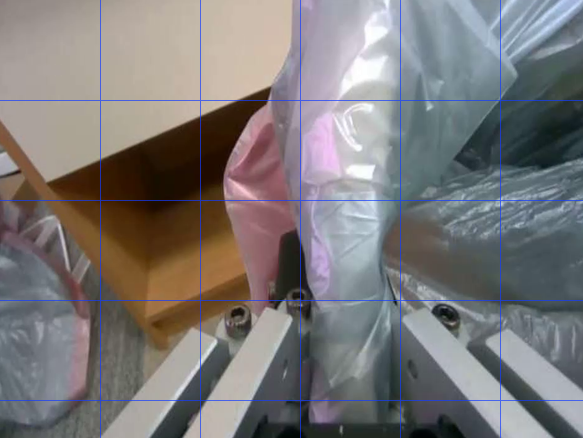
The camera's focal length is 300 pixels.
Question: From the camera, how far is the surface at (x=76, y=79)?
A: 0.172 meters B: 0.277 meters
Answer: B

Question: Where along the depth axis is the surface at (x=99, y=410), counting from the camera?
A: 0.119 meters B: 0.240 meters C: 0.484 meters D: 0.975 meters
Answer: C

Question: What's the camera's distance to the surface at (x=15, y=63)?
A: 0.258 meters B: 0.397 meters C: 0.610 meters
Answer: A

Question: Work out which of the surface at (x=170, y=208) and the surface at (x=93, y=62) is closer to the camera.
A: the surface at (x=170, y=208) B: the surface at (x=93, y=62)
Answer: B

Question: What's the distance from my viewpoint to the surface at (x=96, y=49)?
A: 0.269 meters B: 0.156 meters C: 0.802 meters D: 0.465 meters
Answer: A

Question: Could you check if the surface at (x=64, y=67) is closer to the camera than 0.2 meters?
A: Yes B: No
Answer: B

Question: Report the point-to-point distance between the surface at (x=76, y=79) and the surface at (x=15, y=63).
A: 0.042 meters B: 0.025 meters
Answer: A

